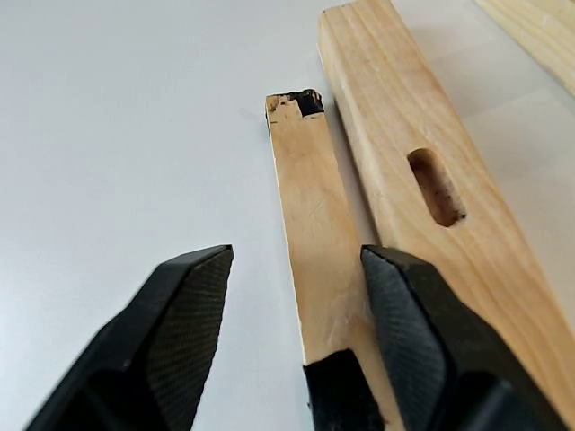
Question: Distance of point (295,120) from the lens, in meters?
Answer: About 0.129 meters

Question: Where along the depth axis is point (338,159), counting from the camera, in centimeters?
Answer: About 14.0 centimeters

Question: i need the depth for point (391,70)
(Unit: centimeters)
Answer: About 12.8 centimeters

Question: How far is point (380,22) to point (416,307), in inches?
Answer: About 6.0 inches

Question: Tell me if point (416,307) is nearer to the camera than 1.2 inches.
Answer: Nope

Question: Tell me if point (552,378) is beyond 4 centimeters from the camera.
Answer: Yep

